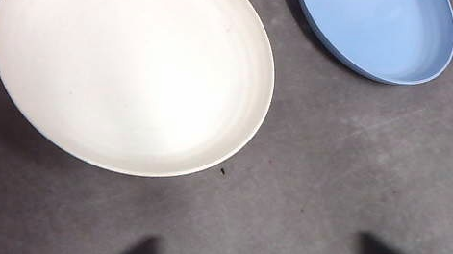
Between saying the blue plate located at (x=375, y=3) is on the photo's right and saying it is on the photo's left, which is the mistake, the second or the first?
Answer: The second.
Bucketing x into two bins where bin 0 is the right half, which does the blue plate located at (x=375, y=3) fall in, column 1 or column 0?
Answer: Column 0.
